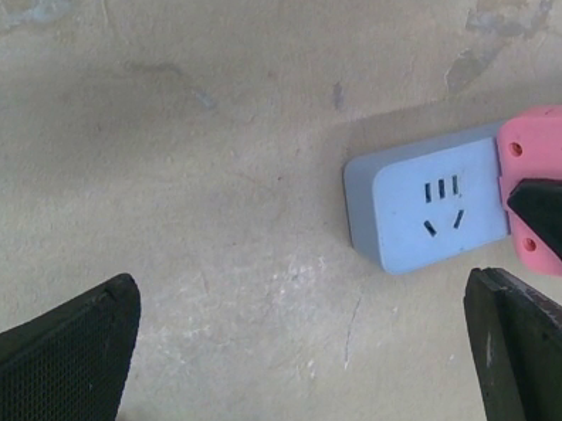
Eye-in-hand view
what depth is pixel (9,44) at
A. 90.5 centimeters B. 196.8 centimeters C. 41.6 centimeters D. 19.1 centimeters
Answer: D
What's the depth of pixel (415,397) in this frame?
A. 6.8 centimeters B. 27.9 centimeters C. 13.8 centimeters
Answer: B
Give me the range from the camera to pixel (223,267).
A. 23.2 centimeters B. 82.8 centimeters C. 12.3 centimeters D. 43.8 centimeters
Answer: A
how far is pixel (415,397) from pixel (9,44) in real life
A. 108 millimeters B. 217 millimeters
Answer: B
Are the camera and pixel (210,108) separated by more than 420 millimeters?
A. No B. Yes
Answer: A
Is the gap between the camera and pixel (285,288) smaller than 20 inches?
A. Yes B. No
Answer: A
